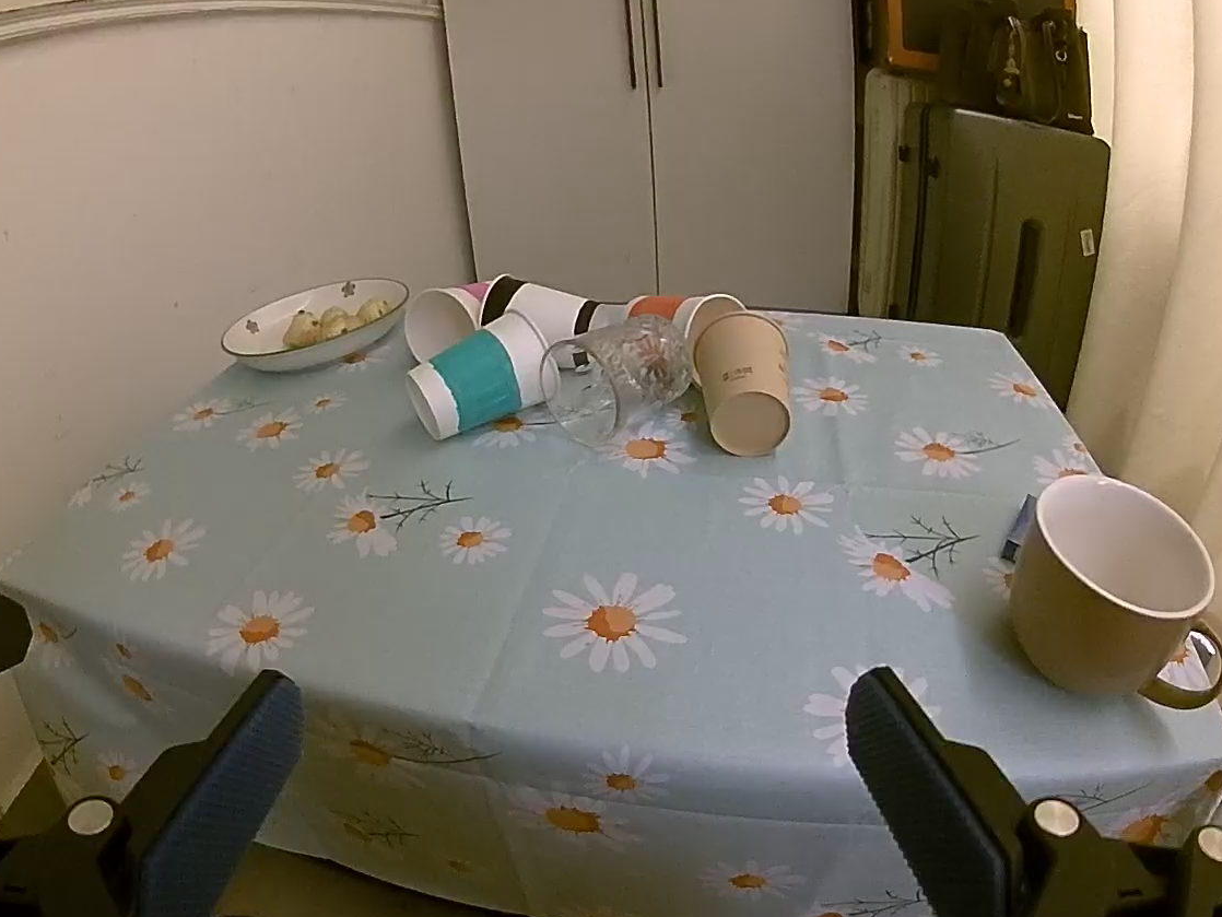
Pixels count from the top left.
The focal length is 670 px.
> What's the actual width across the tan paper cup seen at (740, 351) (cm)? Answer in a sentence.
The tan paper cup seen at (740, 351) measures 5.6 cm across.
